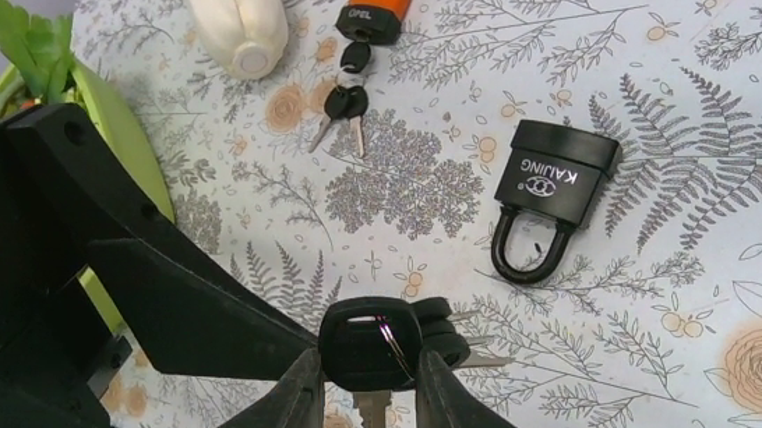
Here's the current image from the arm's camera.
- Suppose someone at the camera is told the black padlock at <558, 172> is rightward of the orange OPEL padlock at <374, 11>. Were they told the truth?
- Yes
- If the items were listed from top to bottom as they appear in the image, would the black padlock at <558, 172> come after the orange OPEL padlock at <374, 11>?
- Yes
- From the camera's view, does putting your hand on the left side of the black padlock at <558, 172> and pushing move the black padlock at <558, 172> toward the orange OPEL padlock at <374, 11>?
- No
